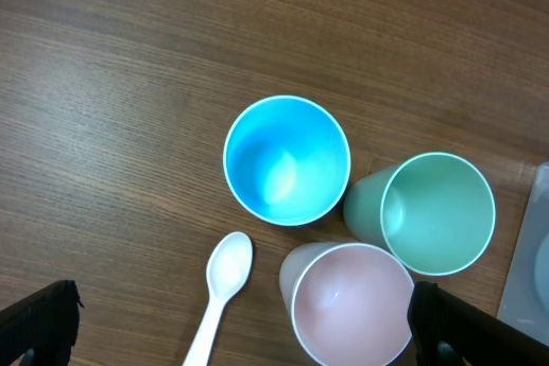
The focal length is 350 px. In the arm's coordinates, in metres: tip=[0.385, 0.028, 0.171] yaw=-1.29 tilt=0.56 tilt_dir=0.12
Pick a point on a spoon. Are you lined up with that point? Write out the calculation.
Spoon: pixel (229, 261)
Where the gripper would land: (221, 240)
Error right in the image ~ 0.008 m
Error up in the image ~ -0.017 m
Image right, in the arm's axes = (cos(yaw), sin(yaw)) = (cos(-1.29), sin(-1.29)) = (0.277, -0.961)
Image up, in the arm's axes = (-sin(yaw), cos(yaw)) = (0.961, 0.277)
Move = error right * image right + error up * image up = 0.008 * (0.277, -0.961) + (-0.017) * (0.961, 0.277) = (-0.014, -0.012) m
Goal = tip + move = (0.385, 0.028) + (-0.014, -0.012) = (0.371, 0.016) m
Length of the move = sqrt((-0.014)**2 + (-0.012)**2) = 0.018 m
Lined up (within 0.02 m)? 0.018 < 0.02, so yes
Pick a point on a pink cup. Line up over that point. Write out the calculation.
Pink cup: pixel (345, 280)
Where the gripper would land: (221, 240)
Error right in the image ~ 0.092 m
Error up in the image ~ -0.028 m
Image right, in the arm's axes = (cos(yaw), sin(yaw)) = (cos(-1.29), sin(-1.29)) = (0.277, -0.961)
Image up, in the arm's axes = (-sin(yaw), cos(yaw)) = (0.961, 0.277)
Move = error right * image right + error up * image up = 0.092 * (0.277, -0.961) + (-0.028) * (0.961, 0.277) = (-0.001, -0.096) m
Goal = tip + move = (0.385, 0.028) + (-0.001, -0.096) = (0.384, -0.068) m
Length of the move = sqrt((-0.001)**2 + (-0.096)**2) = 0.096 m
Already lined up (within 0.02 m)? 0.096 >= 0.02, so no
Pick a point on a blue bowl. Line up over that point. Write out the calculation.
Blue bowl: pixel (286, 146)
Where the gripper would land: (221, 240)
Error right in the image ~ 0.051 m
Error up in the image ~ 0.075 m
Image right, in the arm's axes = (cos(yaw), sin(yaw)) = (cos(-1.29), sin(-1.29)) = (0.277, -0.961)
Image up, in the arm's axes = (-sin(yaw), cos(yaw)) = (0.961, 0.277)
Move = error right * image right + error up * image up = 0.051 * (0.277, -0.961) + 0.075 * (0.961, 0.277) = (0.086, -0.028) m
Goal = tip + move = (0.385, 0.028) + (0.086, -0.028) = (0.471, 0.000) m
Length of the move = sqrt(0.086**2 + (-0.028)**2) = 0.090 m
Already lined up (within 0.02 m)? 0.090 >= 0.02, so no
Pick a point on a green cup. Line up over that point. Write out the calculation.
Green cup: pixel (421, 206)
Where the gripper would land: (221, 240)
Error right in the image ~ 0.159 m
Error up in the image ~ 0.028 m
Image right, in the arm's axes = (cos(yaw), sin(yaw)) = (cos(-1.29), sin(-1.29)) = (0.277, -0.961)
Image up, in the arm's axes = (-sin(yaw), cos(yaw)) = (0.961, 0.277)
Move = error right * image right + error up * image up = 0.159 * (0.277, -0.961) + 0.028 * (0.961, 0.277) = (0.071, -0.145) m
Goal = tip + move = (0.385, 0.028) + (0.071, -0.145) = (0.456, -0.117) m
Length of the move = sqrt(0.071**2 + (-0.145)**2) = 0.161 m
Already lined up (within 0.02 m)? 0.161 >= 0.02, so no
